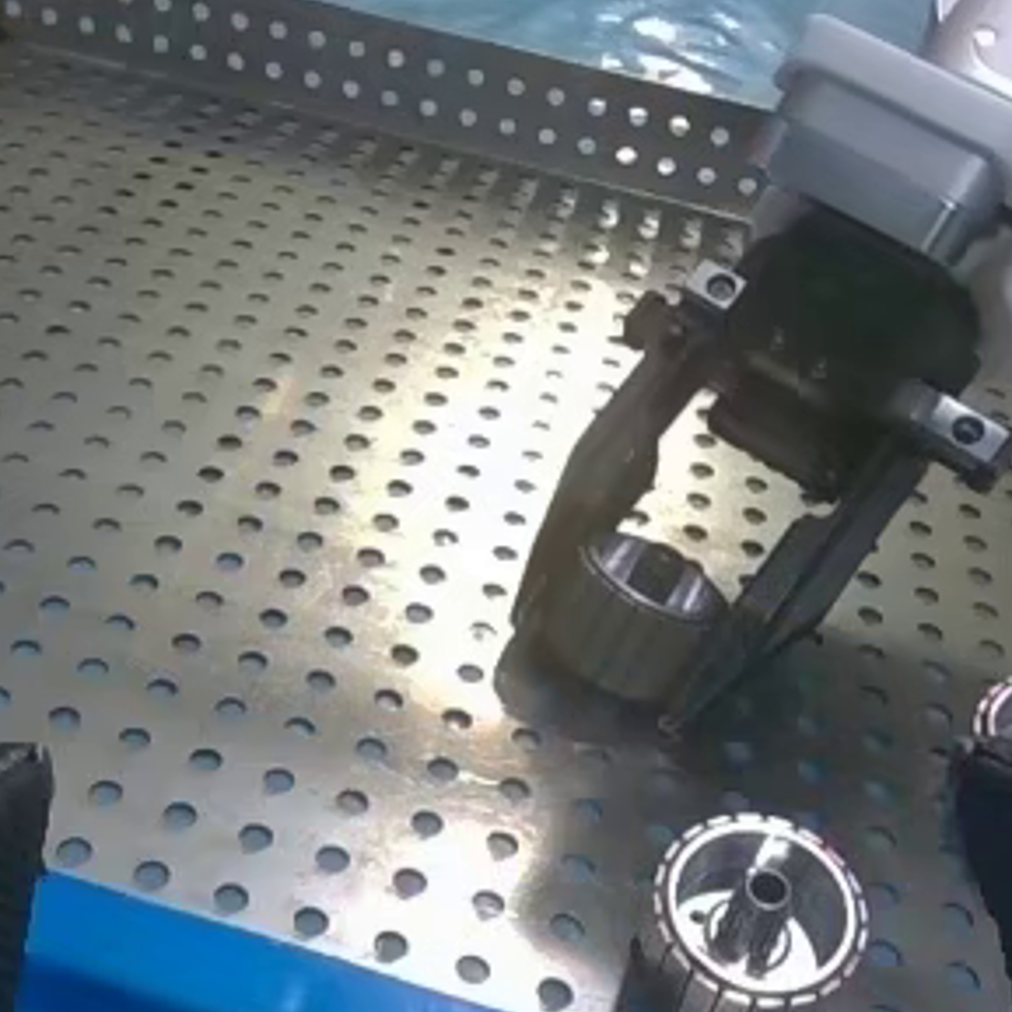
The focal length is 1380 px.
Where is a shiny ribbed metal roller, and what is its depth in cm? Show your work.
Location: (758, 929)
Endpoints: (655, 908), (858, 961)
Apparent size = √((858 - 655)² + (961 - 908)²) = 210 px
True size ≈ 3.5 cm
Depth = focal length · true size / apparent size = 1380 · 3.5 / 210 = 23.0 cm
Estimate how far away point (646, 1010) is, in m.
0.242
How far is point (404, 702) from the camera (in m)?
0.291
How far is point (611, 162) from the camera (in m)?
0.508
